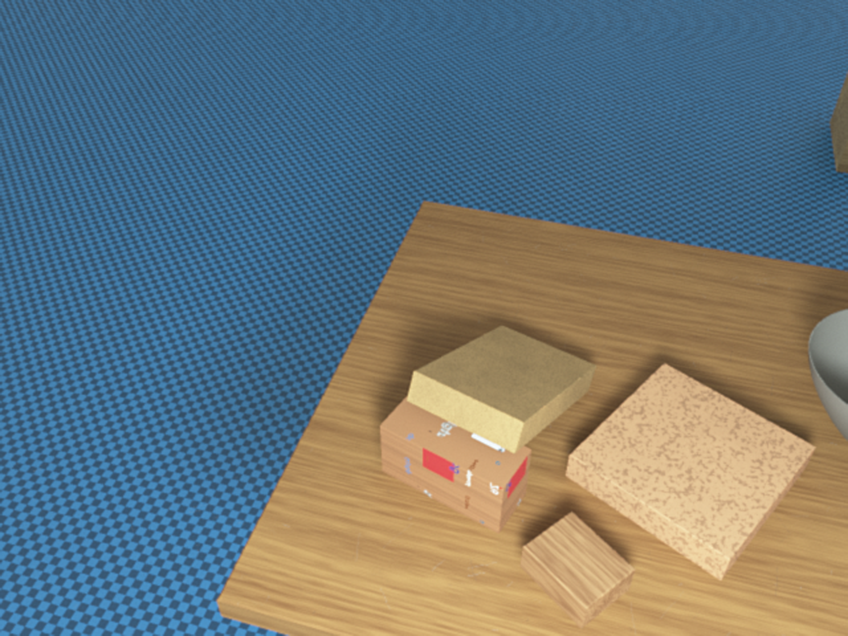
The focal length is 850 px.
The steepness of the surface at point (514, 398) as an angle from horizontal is 23 degrees.
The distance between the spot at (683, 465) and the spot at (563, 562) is 0.161 m.
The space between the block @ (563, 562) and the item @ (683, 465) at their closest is 0.051 m.
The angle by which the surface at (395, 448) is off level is 90 degrees.
